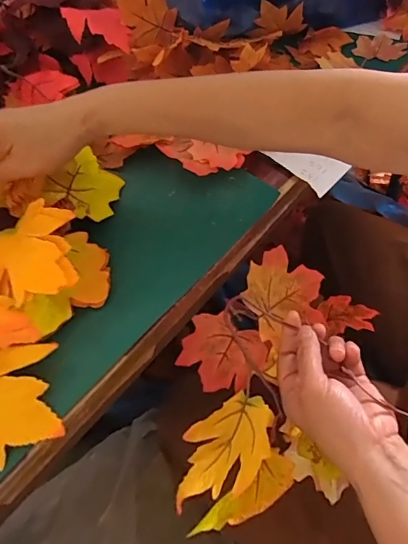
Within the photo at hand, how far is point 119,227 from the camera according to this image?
428mm

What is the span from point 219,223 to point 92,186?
5.10 inches

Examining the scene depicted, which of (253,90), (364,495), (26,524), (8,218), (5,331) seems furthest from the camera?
(26,524)

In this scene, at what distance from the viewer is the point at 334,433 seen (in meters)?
0.336

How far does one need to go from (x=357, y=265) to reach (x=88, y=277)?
40.3 cm

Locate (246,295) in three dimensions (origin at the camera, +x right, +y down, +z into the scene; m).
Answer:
(0.045, 0.018, 0.422)

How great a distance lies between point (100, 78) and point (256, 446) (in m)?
0.460

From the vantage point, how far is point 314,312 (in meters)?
0.423

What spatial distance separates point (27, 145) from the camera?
348 mm

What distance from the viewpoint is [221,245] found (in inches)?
16.94

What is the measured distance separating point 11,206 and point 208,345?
225 mm

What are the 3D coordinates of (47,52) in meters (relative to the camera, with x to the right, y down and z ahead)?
(-0.205, -0.289, 0.526)

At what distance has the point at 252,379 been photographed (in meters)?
0.408

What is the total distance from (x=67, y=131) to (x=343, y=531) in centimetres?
43.4

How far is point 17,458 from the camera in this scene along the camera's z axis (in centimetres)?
35.0

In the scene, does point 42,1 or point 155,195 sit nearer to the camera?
point 155,195

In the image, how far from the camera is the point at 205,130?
0.331 meters

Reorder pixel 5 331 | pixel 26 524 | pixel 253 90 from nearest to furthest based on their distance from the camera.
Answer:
1. pixel 253 90
2. pixel 5 331
3. pixel 26 524

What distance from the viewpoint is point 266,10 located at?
46.0 cm

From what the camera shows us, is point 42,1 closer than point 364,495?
No

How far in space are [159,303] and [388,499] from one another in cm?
24.1

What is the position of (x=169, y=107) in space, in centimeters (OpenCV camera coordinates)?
(-2.9, -13.4, 32.0)

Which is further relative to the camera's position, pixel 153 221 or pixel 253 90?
pixel 153 221
